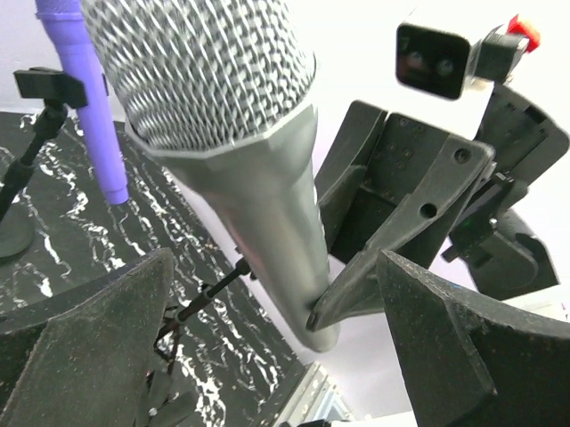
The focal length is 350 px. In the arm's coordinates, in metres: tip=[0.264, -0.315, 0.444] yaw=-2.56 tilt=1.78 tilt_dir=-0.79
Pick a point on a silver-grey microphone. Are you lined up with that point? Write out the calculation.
Silver-grey microphone: at (210, 77)
Spot straight below the gripper: below the image
Gap right in the image ≈ -0.065 m
Gap up in the image ≈ -0.050 m (as if seen from straight overhead; perspective puts the point's pixel above the landing spot)
Image right, in the arm's axes = (cos(yaw), sin(yaw)) = (cos(-2.56), sin(-2.56)) = (-0.836, -0.549)
Image up, in the arm's axes = (-sin(yaw), cos(yaw)) = (0.549, -0.836)
Move = gap right * image right + gap up * image up = -0.065 * (-0.836, -0.549) + (-0.050) * (0.549, -0.836) = (0.027, 0.077) m
New position = tip + move = (0.264, -0.315) + (0.027, 0.077) = (0.291, -0.238) m
Length of the move = sqrt(0.027^2 + 0.077^2) = 0.082 m
Lined up (within 0.02 m)? 0.082 >= 0.02, so no
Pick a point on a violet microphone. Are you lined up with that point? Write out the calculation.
Violet microphone: at (60, 15)
Spot straight below the gripper: below the image
Gap right in the image ≈ -0.194 m
Gap up in the image ≈ 0.244 m
Image right, in the arm's axes = (cos(yaw), sin(yaw)) = (cos(-2.56), sin(-2.56)) = (-0.836, -0.549)
Image up, in the arm's axes = (-sin(yaw), cos(yaw)) = (0.549, -0.836)
Move = gap right * image right + gap up * image up = -0.194 * (-0.836, -0.549) + 0.244 * (0.549, -0.836) = (0.296, -0.097) m
New position = tip + move = (0.264, -0.315) + (0.296, -0.097) = (0.560, -0.412) m
Length of the move = sqrt(0.296^2 + (-0.097)^2) = 0.311 m
Lined up (within 0.02 m)? 0.311 >= 0.02, so no
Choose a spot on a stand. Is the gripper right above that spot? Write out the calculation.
Stand: at (48, 84)
Spot straight below the gripper: below the image
Gap right in the image ≈ -0.178 m
Gap up in the image ≈ 0.250 m
Image right, in the arm's axes = (cos(yaw), sin(yaw)) = (cos(-2.56), sin(-2.56)) = (-0.836, -0.549)
Image up, in the arm's axes = (-sin(yaw), cos(yaw)) = (0.549, -0.836)
Move = gap right * image right + gap up * image up = -0.178 * (-0.836, -0.549) + 0.250 * (0.549, -0.836) = (0.286, -0.111) m
New position = tip + move = (0.264, -0.315) + (0.286, -0.111) = (0.550, -0.426) m
Length of the move = sqrt(0.286^2 + (-0.111)^2) = 0.307 m
Lined up (within 0.02 m)? 0.307 >= 0.02, so no
